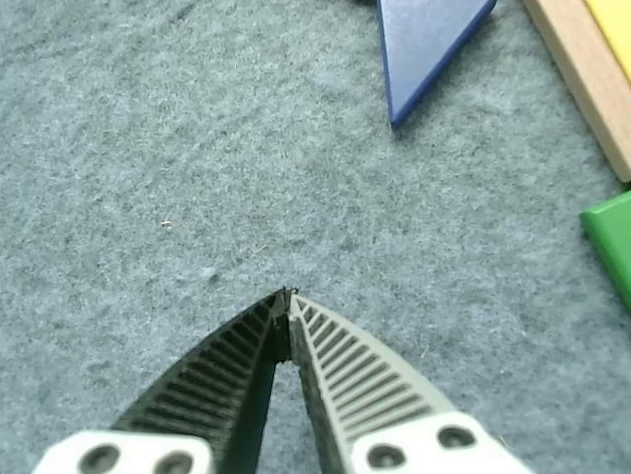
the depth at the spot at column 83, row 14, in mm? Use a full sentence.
The estimated depth of the spot at column 83, row 14 from the camera is 172 mm.
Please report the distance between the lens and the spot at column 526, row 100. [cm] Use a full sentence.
Along the camera's viewing axis, the spot at column 526, row 100 is 13 cm out.
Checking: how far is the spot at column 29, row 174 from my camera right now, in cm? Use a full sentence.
The spot at column 29, row 174 sits 17 cm from the camera.
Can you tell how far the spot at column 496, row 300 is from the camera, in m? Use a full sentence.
The spot at column 496, row 300 lies at roughly 0.13 m from the camera.
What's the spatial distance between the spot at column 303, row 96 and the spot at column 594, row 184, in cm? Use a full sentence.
The distance separating the spot at column 303, row 96 and the spot at column 594, row 184 is roughly 9 cm.
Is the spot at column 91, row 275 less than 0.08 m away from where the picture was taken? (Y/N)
N.
